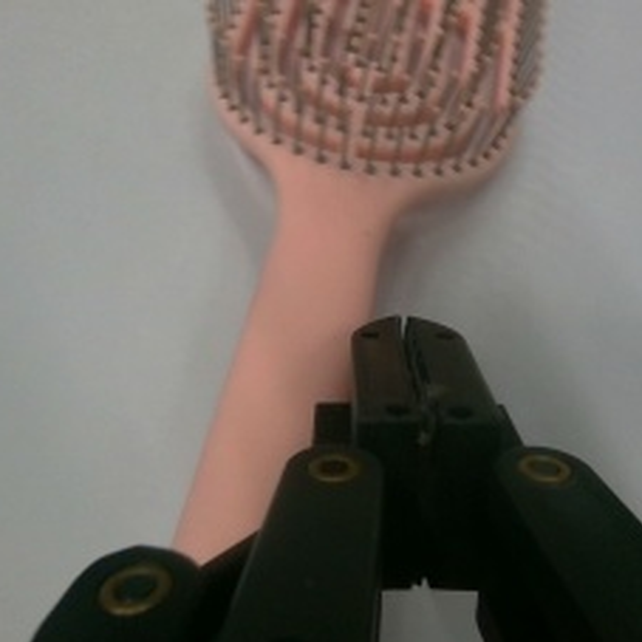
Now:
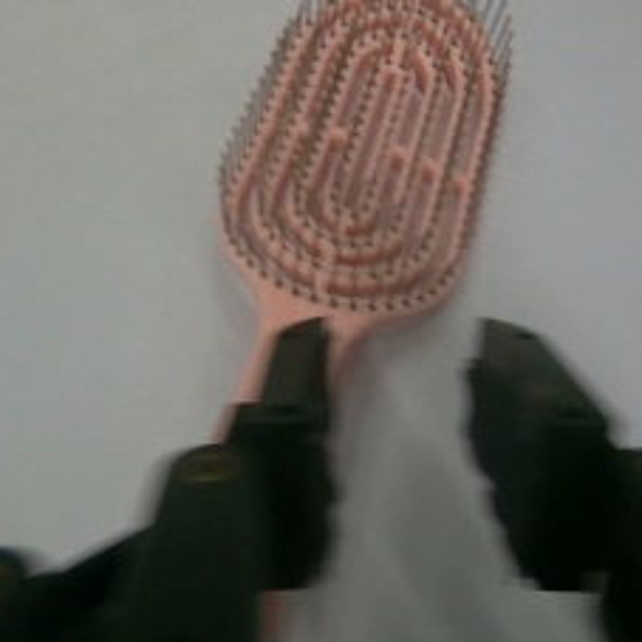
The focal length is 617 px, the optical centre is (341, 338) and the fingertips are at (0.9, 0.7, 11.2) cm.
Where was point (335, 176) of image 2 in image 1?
[352, 23]
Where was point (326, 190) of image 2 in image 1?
[344, 41]
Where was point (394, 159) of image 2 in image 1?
[422, 5]
